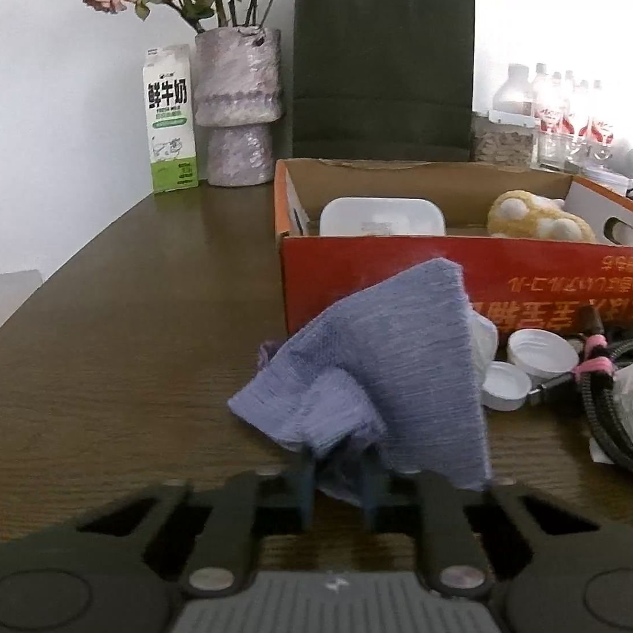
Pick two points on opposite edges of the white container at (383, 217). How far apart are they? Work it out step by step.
True span ≈ 6.4 cm
Opposite edges: (319, 216), (443, 216)
Span in pixels = 443 - 319 = 124 px
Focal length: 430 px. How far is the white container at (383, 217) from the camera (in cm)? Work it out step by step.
Distance from the camera = focal length × true span / span in pixels = 430 × 6.4 / 124 = 22.2 cm
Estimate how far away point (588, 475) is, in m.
0.17
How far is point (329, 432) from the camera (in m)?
0.13
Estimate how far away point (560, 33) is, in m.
0.52
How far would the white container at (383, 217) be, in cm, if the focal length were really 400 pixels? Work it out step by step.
Distance from the camera = focal length × true span / span in pixels = 400 × 6.4 / 124 = 20.6 cm
